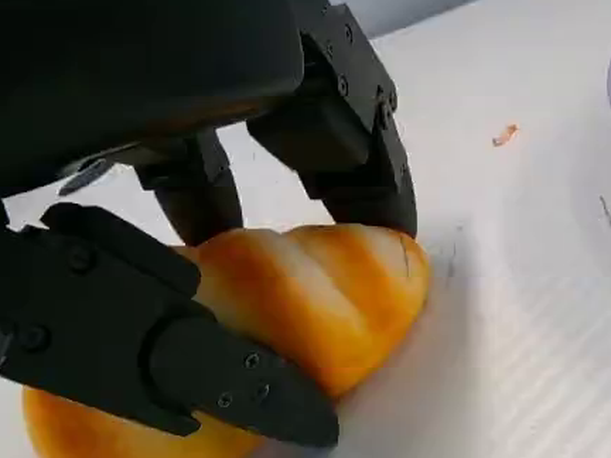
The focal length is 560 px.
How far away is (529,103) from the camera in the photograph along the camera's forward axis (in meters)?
0.21

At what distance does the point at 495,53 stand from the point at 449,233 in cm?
14.6

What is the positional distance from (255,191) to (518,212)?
13.5 cm

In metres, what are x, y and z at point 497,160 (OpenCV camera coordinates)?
(0.065, -0.023, 0.187)

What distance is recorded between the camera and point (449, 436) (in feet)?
0.36

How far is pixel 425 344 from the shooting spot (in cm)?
13.3

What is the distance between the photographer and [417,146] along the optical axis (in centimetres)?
22.4

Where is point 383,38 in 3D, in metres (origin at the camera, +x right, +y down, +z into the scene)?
(0.056, -0.137, 0.400)

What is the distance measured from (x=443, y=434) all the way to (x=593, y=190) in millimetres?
84

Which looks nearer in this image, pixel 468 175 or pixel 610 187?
pixel 610 187

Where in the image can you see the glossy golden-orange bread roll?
[277, 345]

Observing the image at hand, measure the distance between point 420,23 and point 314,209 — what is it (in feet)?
0.76

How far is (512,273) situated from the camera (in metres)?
0.14

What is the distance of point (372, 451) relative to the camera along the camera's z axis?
11.5 centimetres

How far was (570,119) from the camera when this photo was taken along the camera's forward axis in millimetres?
187

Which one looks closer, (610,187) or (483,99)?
(610,187)

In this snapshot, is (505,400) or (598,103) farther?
(598,103)

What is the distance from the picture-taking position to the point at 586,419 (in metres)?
0.10
